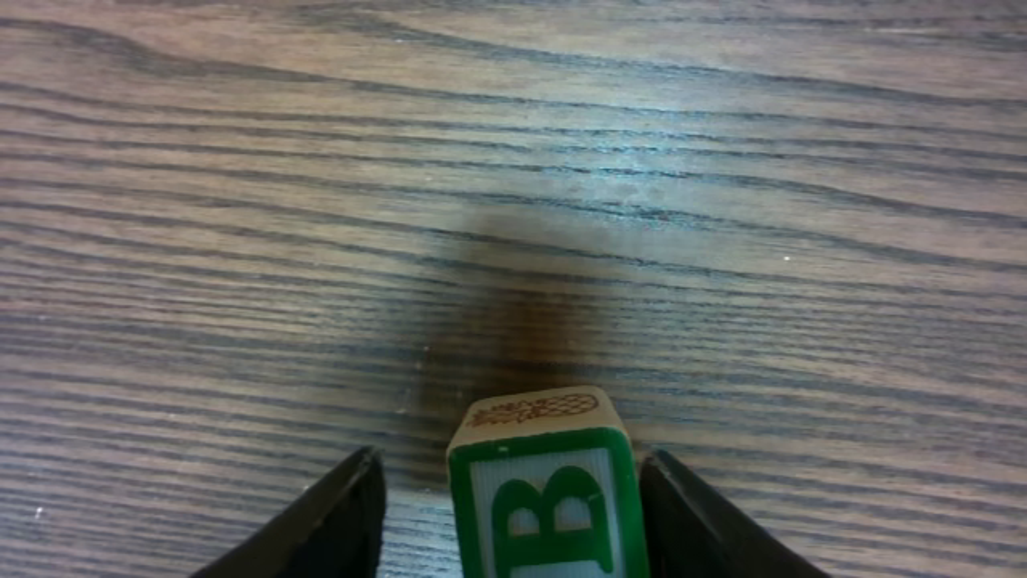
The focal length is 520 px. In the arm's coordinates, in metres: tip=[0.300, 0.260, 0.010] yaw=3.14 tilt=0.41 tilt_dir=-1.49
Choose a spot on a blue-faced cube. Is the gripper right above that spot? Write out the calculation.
Blue-faced cube: pixel (548, 504)
Going straight down, the gripper lands at: (508, 478)
Offset right in the image ≈ 0.007 m
Offset up in the image ≈ 0.002 m
Image right, in the arm's axes = (cos(yaw), sin(yaw)) = (cos(3.14), sin(3.14)) = (-1.000, 0.002)
Image up, in the arm's axes = (-sin(yaw), cos(yaw)) = (-0.002, -1.000)
Move = offset right × image right + offset up × image up = 0.007 × (-1.000, 0.002) + 0.002 × (-0.002, -1.000) = (-0.007, -0.002) m
Goal = tip + move = (0.300, 0.260) + (-0.007, -0.002) = (0.293, 0.258) m
Distance to move = √((-0.007)² + (-0.002)²) = 0.007 m
Lined up (within 0.02 m)? 0.007 < 0.02, so yes
